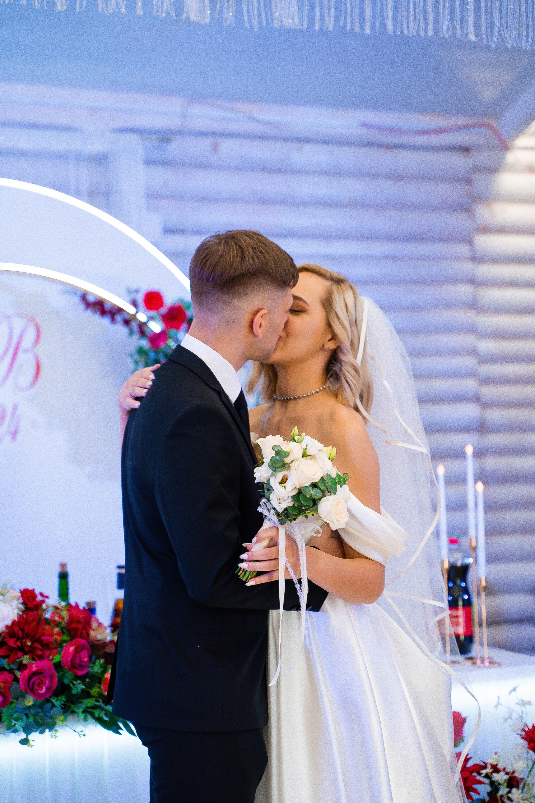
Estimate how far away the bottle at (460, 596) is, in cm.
481.0
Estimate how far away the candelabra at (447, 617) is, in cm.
458.9
